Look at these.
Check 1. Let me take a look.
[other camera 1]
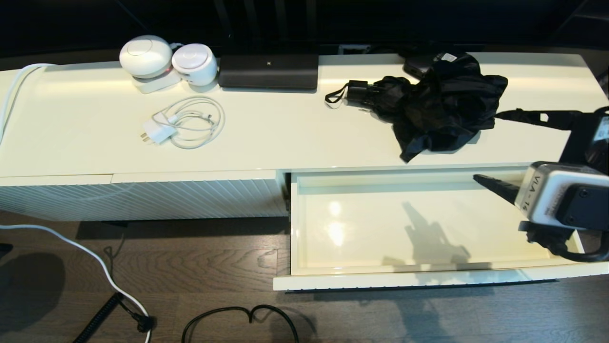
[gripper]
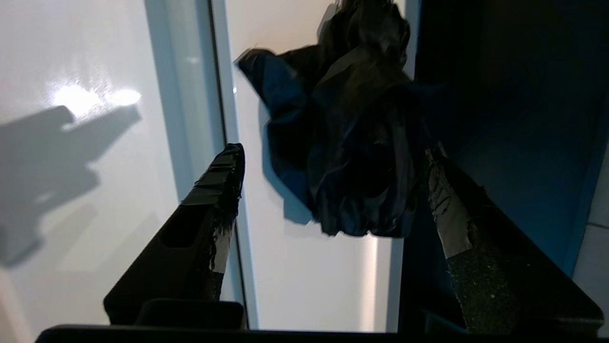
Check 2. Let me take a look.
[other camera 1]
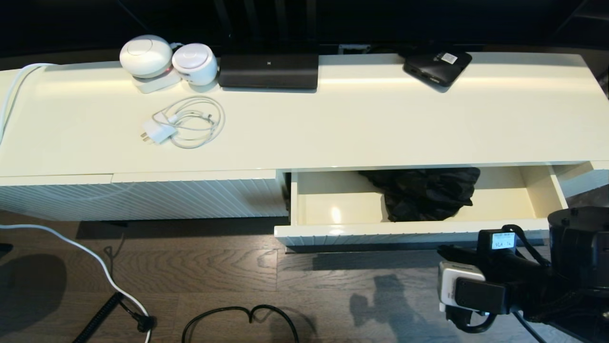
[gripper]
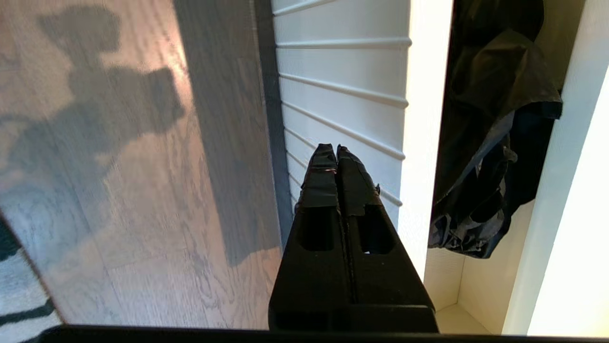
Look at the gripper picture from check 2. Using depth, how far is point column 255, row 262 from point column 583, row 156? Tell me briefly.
Roughly 554 mm in a straight line.
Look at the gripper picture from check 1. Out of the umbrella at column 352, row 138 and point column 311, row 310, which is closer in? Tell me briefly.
The closer one is the umbrella at column 352, row 138.
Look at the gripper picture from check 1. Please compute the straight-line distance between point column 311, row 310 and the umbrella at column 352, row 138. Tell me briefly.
Close to 224 mm.
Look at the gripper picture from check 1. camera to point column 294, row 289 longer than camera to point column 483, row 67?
no
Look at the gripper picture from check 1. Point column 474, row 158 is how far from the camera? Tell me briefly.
It's roughly 466 mm from the lens.
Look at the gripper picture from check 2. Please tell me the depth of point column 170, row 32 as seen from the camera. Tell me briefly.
Estimated at 430 mm.
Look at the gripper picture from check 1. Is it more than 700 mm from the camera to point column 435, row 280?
no
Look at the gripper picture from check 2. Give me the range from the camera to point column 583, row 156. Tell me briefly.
Depth: 177 mm.
